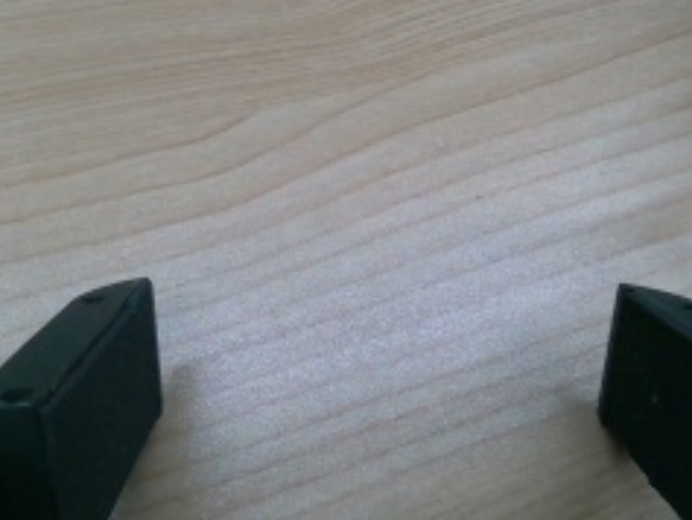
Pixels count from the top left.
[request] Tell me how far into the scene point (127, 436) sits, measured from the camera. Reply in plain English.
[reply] I'd say 8.2 cm.
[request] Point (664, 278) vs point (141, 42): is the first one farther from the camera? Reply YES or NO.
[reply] NO
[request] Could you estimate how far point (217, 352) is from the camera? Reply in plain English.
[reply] Around 10.9 cm.
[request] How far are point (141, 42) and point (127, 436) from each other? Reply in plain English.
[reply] 9.9 cm or so.
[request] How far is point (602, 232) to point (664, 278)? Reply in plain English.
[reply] Roughly 1.4 cm in a straight line.
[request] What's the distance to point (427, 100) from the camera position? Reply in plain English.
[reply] The depth is 14.1 cm.
